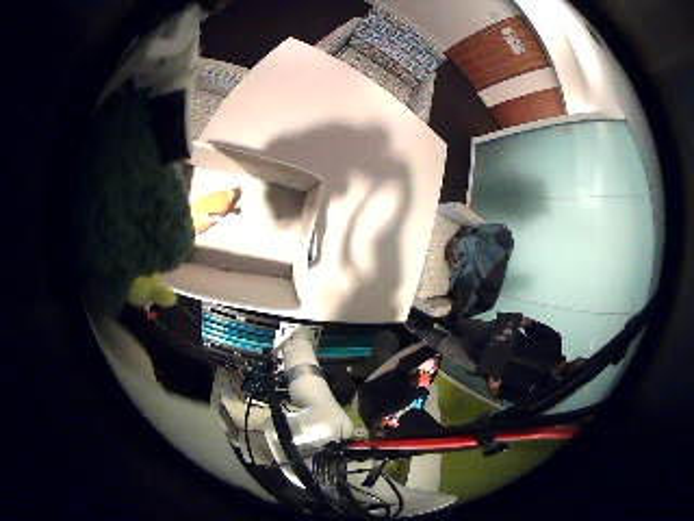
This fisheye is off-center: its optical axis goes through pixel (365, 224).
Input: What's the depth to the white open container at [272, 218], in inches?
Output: 13.6in.
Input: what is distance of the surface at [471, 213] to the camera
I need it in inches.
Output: 45.1in.
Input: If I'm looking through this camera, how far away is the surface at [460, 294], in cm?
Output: 109.3cm.
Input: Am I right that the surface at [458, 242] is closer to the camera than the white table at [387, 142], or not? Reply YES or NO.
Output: NO.
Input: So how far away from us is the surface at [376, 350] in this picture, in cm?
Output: 137.4cm.
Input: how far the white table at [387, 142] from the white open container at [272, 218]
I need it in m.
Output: 0.430m.
